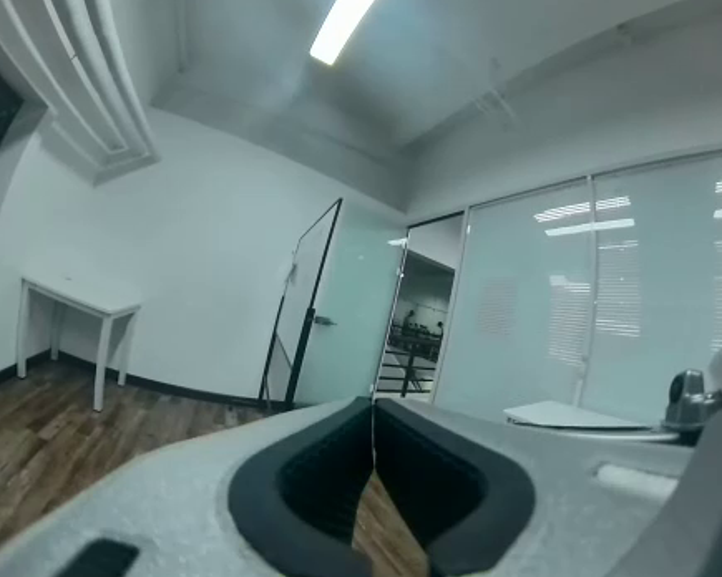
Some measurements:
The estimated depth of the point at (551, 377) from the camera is 132 cm.
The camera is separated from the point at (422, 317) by 316 cm.
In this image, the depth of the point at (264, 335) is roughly 237 cm.
